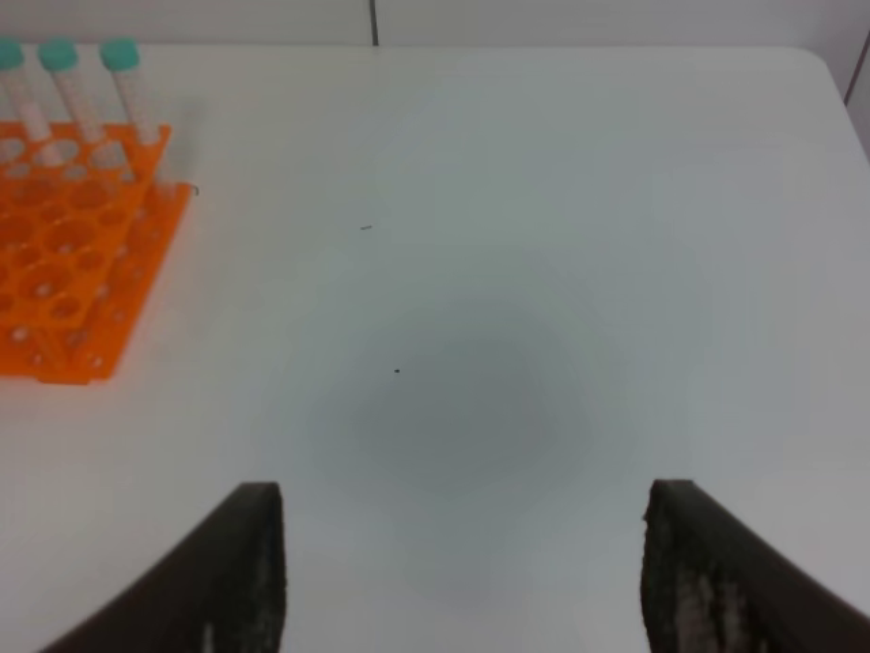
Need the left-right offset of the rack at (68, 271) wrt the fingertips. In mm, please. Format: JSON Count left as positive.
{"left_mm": 186}
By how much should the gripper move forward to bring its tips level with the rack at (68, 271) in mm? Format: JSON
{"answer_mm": 322}
